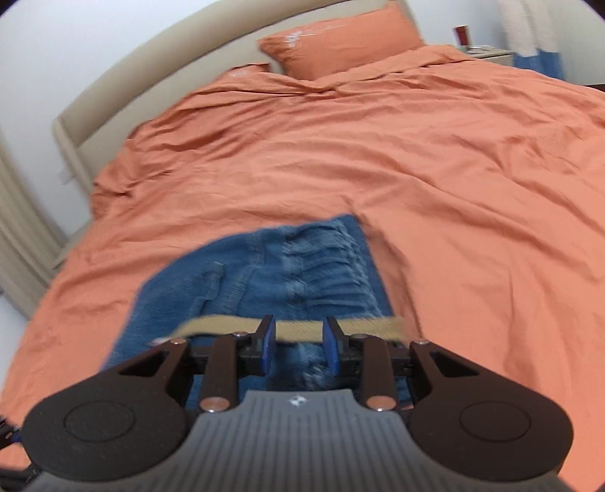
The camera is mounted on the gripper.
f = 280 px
Compare the depth of the spot at pixel 93,128 and the spot at pixel 72,193. Which is farther? Reply in plain English. The spot at pixel 72,193 is more distant.
Length of the straight line joining the spot at pixel 334,58 and the spot at pixel 82,127? Measure in cm. Reply in plain English. Around 132.1 cm.
In the actual world, the jeans at pixel 235,280 is how far from the spot at pixel 79,131? Measure in cm. Reply in plain English. Looks like 154.8 cm.
